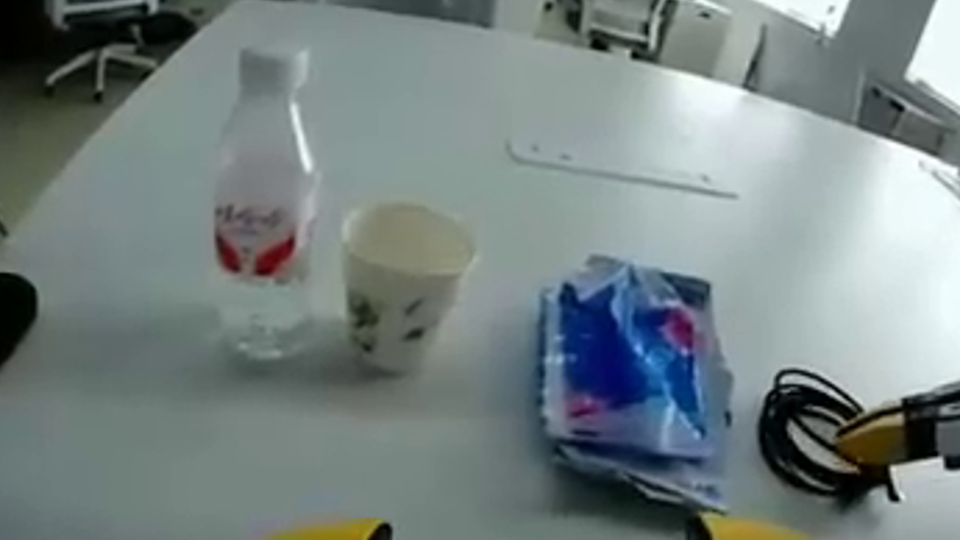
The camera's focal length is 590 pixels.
Prompt: If the camera were level and pointing due south, would the blue packet at (x=630, y=371) be toward the east or west?
Response: west

Prompt: Suppose the photo is turned upside down. Does the thin white strip at (x=630, y=157) end up nearer the bottom than the paper cup at (x=402, y=285)?
Response: yes

Prompt: Suppose both were swapped for identical balls at the same spots. Which ball would appear larger, the thin white strip at (x=630, y=157) or the paper cup at (x=402, y=285)?
Response: the paper cup

Prompt: Taking x as the pixel column, increasing rightward, which object would argmin over x return: the thin white strip at (x=630, y=157) or the paper cup at (x=402, y=285)?
Response: the paper cup

Prompt: If a robot used the thin white strip at (x=630, y=157)'s position as its estimate of where the paper cup at (x=402, y=285) is, which way would that estimate be off in the image, right or left?
Response: right

